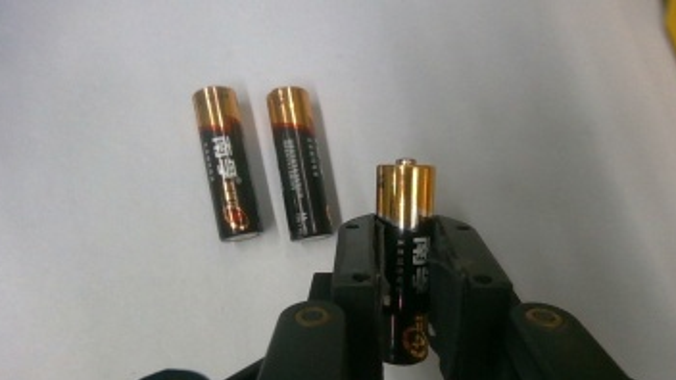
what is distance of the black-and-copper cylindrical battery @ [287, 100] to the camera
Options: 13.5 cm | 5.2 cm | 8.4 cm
13.5 cm
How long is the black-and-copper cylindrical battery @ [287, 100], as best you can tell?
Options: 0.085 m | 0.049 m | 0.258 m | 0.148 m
0.049 m
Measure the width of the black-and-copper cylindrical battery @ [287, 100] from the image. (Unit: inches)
0.5 in
